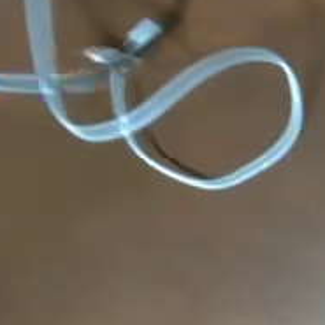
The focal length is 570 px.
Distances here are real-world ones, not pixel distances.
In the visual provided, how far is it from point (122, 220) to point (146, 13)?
13.5 centimetres

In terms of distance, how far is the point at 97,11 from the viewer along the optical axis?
16.00 inches

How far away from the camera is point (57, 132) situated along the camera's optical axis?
428 millimetres

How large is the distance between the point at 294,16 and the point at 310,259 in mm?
133

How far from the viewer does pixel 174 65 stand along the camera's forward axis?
361 mm

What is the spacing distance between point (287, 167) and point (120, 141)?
126 millimetres

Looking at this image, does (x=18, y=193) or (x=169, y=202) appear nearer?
(x=169, y=202)

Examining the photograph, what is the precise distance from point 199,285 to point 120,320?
0.071 metres

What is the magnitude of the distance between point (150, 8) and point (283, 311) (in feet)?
0.681

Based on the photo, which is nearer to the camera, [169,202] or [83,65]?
[169,202]

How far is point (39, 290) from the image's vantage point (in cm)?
43.7

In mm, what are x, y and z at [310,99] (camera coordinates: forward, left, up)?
(301, -80, 34)

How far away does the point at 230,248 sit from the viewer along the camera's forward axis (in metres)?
0.331

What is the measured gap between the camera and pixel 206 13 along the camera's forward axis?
347 millimetres

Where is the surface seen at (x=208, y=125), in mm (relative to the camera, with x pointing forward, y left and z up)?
(344, -28, 22)

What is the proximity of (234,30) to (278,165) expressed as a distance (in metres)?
0.084

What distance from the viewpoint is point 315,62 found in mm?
300

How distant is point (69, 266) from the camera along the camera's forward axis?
16.43 inches

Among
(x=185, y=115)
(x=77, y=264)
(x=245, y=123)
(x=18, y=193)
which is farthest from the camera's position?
(x=18, y=193)

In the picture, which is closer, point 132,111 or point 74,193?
point 132,111

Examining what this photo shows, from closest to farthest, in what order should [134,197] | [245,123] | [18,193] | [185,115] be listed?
[245,123] < [185,115] < [134,197] < [18,193]

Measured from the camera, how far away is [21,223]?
0.452m

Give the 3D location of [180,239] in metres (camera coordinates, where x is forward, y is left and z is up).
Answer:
(0.355, -0.012, -0.048)
